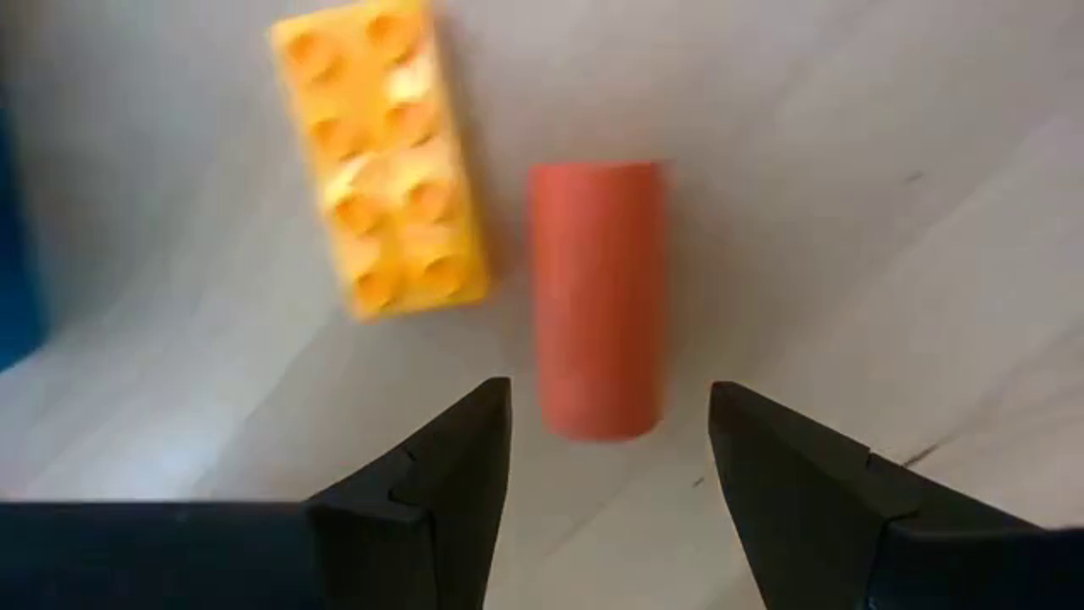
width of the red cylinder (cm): 3.1
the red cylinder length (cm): 6.0
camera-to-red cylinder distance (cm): 11.6
